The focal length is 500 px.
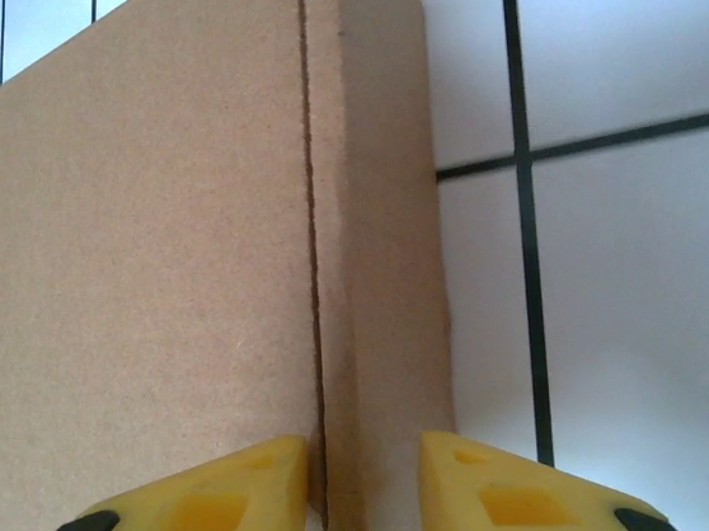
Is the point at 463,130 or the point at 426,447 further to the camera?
the point at 463,130

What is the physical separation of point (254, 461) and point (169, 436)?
4.8 centimetres

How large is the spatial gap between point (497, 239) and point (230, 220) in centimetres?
6.7

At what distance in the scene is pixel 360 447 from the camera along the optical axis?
0.298 feet

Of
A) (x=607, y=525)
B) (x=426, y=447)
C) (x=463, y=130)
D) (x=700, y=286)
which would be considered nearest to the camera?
(x=607, y=525)

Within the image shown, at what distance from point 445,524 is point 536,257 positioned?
76mm

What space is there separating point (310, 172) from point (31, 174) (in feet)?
0.401

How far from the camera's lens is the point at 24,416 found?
0.156 m

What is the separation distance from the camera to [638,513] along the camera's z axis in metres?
0.062

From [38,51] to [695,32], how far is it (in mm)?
309

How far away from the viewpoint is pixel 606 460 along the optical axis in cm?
11.2

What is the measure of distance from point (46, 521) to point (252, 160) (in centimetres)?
12.8

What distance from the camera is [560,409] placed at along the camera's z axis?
0.118m

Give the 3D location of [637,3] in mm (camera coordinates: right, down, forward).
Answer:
(66, -61, 117)

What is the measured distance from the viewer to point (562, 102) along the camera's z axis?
12.4 centimetres

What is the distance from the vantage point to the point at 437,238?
0.135m

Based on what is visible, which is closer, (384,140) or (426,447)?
(426,447)

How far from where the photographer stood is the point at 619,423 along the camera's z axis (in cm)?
11.1

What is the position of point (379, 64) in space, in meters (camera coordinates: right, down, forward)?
(0.006, -0.046, 0.116)

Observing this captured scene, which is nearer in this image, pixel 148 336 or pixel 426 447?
pixel 426 447

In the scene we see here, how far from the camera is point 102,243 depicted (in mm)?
142

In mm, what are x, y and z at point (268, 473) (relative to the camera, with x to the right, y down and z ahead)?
(-13, 31, 75)

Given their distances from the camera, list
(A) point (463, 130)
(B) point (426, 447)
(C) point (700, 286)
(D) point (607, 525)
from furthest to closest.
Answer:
(A) point (463, 130) → (C) point (700, 286) → (B) point (426, 447) → (D) point (607, 525)
